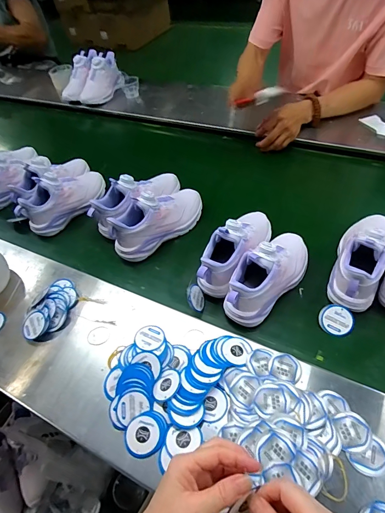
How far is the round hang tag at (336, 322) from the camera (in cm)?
53.6
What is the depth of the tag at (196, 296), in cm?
57.7
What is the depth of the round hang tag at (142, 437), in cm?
43.9
